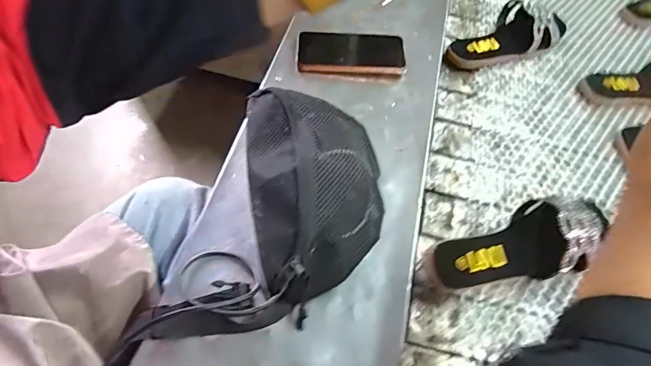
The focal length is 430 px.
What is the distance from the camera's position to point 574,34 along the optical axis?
0.767 meters

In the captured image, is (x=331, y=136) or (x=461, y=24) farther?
(x=461, y=24)

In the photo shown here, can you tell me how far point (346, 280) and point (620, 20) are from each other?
752mm

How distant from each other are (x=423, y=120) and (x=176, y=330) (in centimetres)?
40.4

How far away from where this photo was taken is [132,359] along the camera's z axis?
1.305 feet

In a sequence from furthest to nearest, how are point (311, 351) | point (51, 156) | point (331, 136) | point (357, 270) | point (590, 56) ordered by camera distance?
point (51, 156) > point (590, 56) > point (331, 136) > point (357, 270) > point (311, 351)

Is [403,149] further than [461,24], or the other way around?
[461,24]

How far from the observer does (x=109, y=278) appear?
18.65 inches

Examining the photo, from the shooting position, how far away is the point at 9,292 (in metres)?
0.449

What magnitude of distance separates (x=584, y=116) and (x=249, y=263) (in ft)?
1.814

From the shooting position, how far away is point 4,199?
1.350 metres

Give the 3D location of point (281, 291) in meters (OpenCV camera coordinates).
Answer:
(-0.043, 0.106, 0.415)

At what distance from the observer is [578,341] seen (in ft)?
0.732

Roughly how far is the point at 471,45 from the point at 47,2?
23.34 inches

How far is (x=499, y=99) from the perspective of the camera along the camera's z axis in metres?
0.659

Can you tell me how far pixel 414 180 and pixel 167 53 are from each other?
345 mm

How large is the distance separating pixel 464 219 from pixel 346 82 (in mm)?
258

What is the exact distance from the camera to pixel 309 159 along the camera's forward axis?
44.1cm

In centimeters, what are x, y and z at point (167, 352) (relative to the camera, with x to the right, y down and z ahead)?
(-15.0, 16.2, 40.4)

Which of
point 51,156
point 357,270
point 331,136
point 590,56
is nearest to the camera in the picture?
point 357,270

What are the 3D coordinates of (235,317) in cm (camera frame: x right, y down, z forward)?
(-8.6, 13.0, 41.0)

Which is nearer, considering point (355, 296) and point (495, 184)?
point (355, 296)

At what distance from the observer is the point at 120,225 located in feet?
1.670
